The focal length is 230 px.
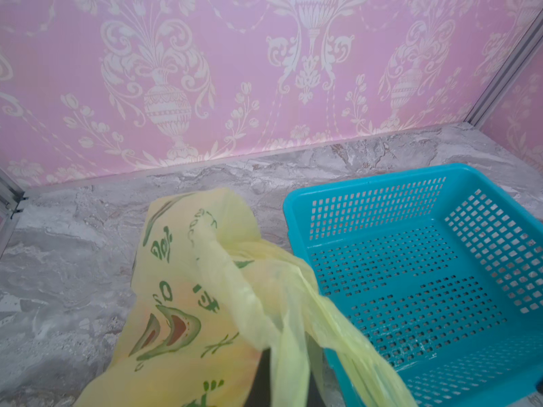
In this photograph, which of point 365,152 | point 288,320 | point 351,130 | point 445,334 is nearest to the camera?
point 288,320

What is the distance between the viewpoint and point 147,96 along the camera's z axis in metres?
0.422

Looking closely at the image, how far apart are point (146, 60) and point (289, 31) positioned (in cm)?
24.8

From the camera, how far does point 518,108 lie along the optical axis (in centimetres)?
59.8

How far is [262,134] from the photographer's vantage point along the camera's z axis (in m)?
0.540

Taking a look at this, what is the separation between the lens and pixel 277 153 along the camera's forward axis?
549 mm

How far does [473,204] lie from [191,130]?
0.543 m

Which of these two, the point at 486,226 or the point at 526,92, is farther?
the point at 526,92

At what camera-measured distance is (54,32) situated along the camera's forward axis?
336mm

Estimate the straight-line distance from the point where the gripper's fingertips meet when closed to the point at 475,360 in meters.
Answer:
0.317

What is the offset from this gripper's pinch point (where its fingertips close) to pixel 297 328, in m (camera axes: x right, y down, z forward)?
(0.005, -0.006, -0.009)

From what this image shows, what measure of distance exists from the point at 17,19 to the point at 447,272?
2.339 feet

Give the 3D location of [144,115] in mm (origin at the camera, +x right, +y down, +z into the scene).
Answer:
(-239, -156, 445)

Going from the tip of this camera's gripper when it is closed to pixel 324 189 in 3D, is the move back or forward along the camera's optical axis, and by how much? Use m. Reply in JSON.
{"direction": "forward", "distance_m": 0.237}

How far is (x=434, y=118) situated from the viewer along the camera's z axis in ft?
2.208

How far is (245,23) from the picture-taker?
38.1cm

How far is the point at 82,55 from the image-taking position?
361 mm

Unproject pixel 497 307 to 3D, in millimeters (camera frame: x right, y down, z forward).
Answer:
(343, 148, 329)

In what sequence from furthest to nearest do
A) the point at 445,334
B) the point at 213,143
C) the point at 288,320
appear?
the point at 213,143, the point at 445,334, the point at 288,320

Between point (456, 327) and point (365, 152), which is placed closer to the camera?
point (456, 327)

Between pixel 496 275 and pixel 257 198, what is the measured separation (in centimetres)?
41.7

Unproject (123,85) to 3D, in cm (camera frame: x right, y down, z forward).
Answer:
(-25.0, -18.8, 40.1)

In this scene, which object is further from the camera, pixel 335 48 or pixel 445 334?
pixel 335 48

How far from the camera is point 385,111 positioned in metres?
0.592

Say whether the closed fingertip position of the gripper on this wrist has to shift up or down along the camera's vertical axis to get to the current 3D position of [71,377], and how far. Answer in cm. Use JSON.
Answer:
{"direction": "down", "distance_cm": 14.0}

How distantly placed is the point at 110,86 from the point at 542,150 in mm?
1010

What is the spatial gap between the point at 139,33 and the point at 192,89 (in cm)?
10.2
